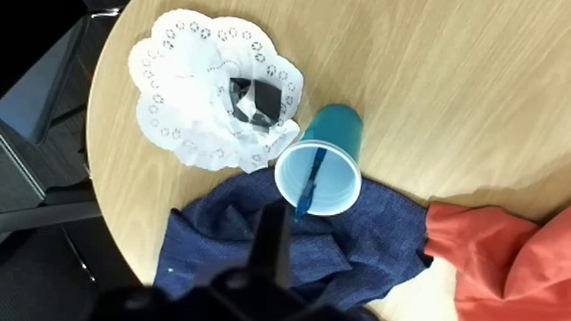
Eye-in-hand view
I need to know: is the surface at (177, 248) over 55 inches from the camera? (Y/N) N
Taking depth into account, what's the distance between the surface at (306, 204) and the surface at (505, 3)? 12.2 inches
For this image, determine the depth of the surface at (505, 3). 22.7 inches
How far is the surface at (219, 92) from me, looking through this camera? 28.0 inches
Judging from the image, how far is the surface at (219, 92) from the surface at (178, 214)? 8.0 inches
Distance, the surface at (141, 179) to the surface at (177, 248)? 4.7 inches
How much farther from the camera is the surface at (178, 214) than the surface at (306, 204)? 6.4 inches
